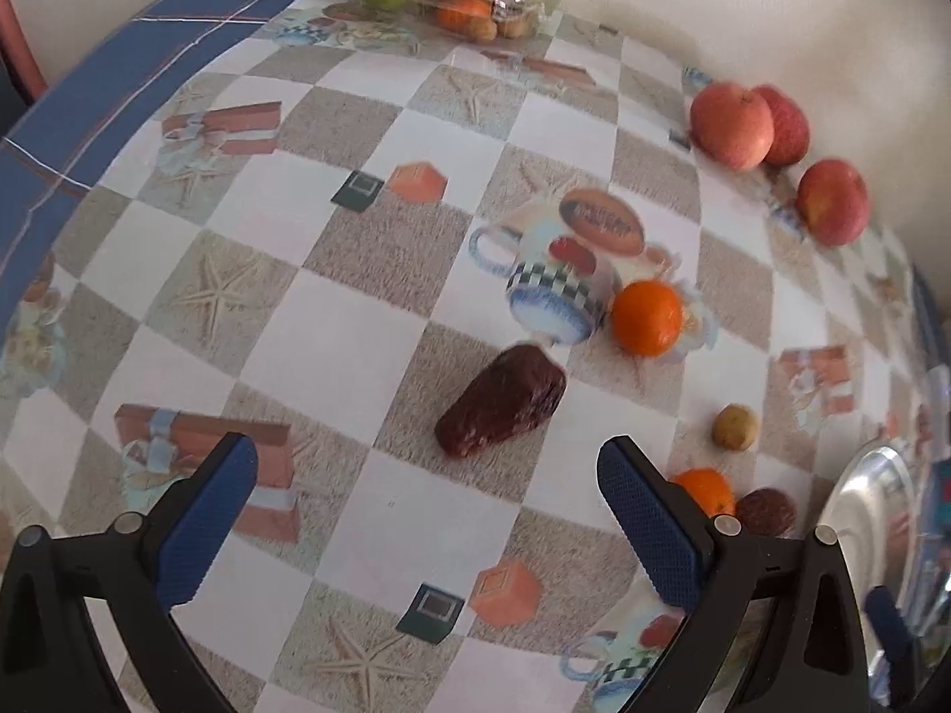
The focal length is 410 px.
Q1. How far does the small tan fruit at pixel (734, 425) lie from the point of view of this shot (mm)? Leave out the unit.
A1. 156

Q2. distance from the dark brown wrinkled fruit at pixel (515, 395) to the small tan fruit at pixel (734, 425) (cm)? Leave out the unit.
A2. 12.3

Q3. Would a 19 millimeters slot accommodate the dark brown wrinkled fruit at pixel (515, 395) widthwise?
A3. No.

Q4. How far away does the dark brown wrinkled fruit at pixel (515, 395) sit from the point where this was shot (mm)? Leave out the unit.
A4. 150

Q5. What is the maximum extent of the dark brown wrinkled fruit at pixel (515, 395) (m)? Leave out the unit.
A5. 0.053

